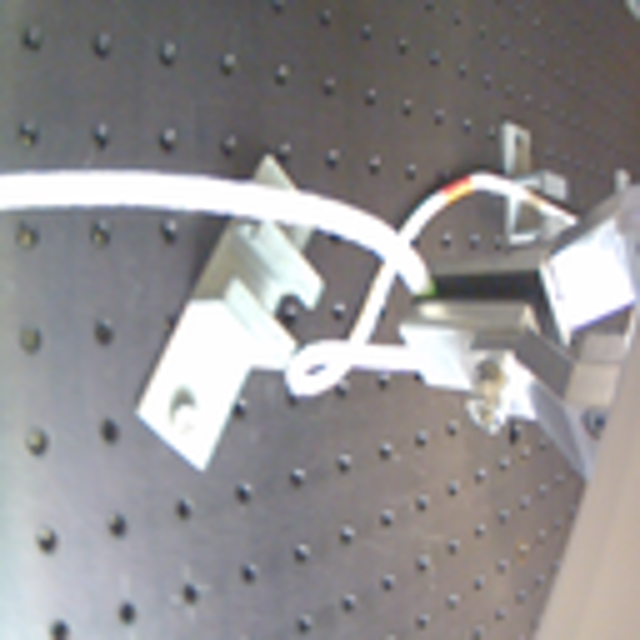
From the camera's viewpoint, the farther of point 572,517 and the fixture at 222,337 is point 572,517.
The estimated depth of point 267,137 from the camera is 20.3 cm.
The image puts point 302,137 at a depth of 21.3 cm.
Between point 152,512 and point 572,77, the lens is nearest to point 152,512.
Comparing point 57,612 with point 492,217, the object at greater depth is point 492,217.
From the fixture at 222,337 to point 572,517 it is 30.4 cm.
